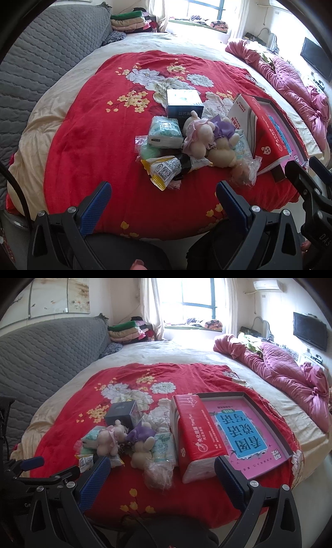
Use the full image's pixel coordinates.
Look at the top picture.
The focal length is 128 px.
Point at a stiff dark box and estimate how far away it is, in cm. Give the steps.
Position in the image: (185, 104)
Edge pixels: (166, 109), (203, 108)
Span in the image = sqrt((203 - 166)^2 + (109 - 108)^2) = 37 px
True span ≈ 7.6 cm
Depth = focal length * true span / span in the image = 128 * 7.6 / 37 = 26.3 cm
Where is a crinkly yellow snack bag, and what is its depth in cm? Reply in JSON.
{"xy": [166, 170], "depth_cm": 17.5}
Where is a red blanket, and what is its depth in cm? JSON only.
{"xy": [87, 129], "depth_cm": 25.2}
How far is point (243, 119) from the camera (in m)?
0.25
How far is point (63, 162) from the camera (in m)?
0.20
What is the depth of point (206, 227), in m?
0.20
